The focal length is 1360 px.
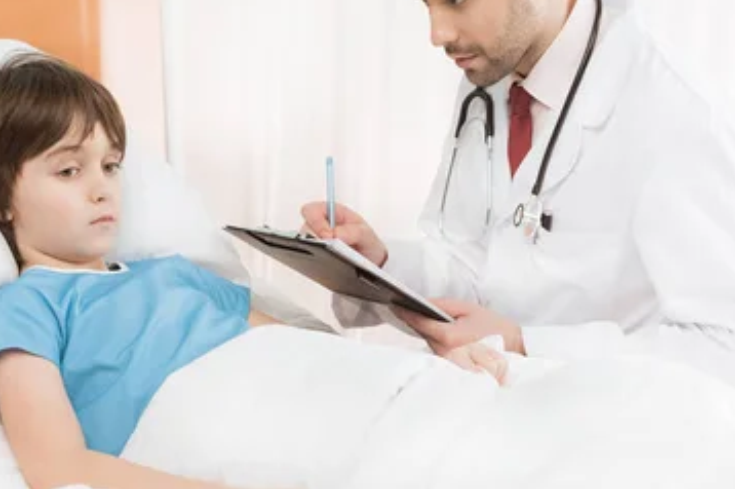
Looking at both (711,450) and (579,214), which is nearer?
(711,450)

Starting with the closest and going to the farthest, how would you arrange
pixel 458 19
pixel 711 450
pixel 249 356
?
pixel 711 450 → pixel 249 356 → pixel 458 19

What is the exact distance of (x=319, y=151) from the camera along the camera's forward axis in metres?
2.55

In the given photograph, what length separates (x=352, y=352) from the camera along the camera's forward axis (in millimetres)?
1559

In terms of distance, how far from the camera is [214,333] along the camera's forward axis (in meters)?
1.67

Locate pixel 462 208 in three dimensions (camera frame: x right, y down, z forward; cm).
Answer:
(15, -6, 210)

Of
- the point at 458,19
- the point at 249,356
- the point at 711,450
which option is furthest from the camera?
the point at 458,19

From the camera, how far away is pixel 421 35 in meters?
2.45

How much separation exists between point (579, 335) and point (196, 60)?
104cm

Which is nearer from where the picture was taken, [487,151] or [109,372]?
[109,372]

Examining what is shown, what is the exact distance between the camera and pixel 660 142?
1794mm

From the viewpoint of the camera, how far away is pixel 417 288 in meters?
2.08

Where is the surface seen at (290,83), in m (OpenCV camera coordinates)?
(-0.14, -0.30, 2.51)

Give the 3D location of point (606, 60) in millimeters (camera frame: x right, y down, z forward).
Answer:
(327, -252, 1868)

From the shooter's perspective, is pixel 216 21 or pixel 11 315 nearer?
pixel 11 315

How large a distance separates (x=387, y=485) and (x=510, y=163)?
772 millimetres

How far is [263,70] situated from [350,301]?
583mm

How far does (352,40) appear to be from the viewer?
2.47m

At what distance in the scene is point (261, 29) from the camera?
8.14 feet

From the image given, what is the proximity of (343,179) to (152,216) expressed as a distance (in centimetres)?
69

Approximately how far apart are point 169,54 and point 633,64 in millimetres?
984

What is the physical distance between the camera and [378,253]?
82.0 inches

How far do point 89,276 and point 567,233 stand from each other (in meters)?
0.66
